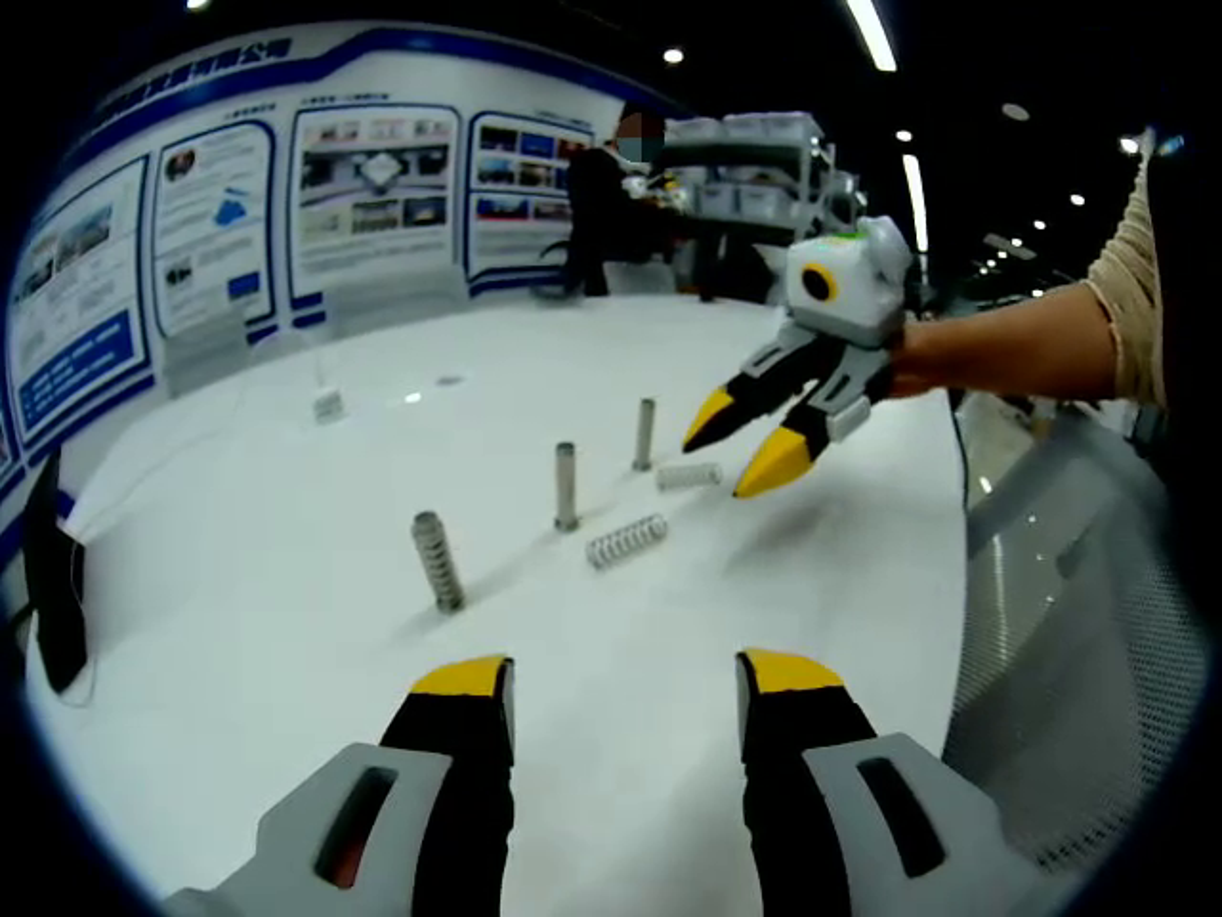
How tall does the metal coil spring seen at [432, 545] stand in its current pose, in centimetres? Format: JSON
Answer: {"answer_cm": 5.8}
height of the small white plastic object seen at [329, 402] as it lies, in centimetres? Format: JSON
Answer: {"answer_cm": 3.8}
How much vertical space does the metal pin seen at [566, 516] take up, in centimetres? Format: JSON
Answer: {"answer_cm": 5.7}
